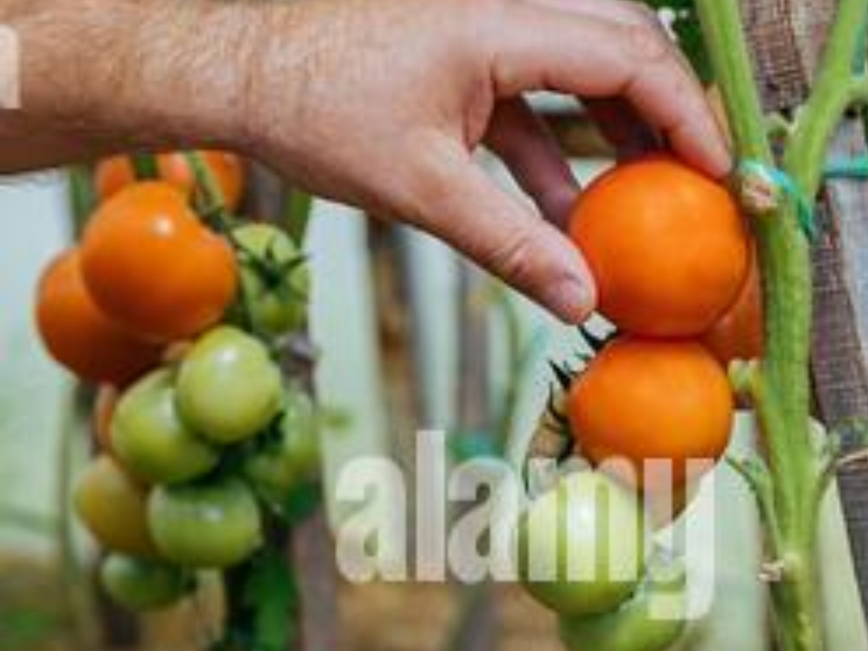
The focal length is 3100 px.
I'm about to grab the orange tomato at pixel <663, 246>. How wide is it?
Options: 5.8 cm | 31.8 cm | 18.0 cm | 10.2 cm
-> 5.8 cm
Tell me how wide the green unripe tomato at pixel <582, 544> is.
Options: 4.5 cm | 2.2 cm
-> 4.5 cm
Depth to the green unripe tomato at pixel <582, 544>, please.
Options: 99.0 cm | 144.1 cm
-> 99.0 cm
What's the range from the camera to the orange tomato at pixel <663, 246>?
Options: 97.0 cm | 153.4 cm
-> 97.0 cm
